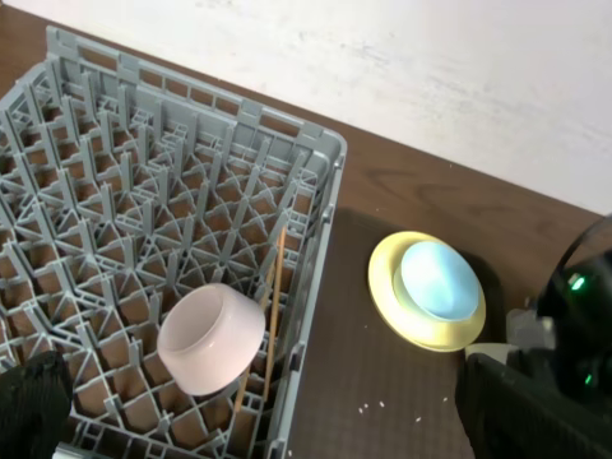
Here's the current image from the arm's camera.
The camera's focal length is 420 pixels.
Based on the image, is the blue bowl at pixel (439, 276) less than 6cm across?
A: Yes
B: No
B: No
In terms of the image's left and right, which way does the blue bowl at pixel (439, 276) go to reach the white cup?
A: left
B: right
A: left
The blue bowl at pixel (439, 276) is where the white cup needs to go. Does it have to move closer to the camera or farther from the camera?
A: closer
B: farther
B: farther
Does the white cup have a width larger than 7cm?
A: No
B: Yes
B: Yes
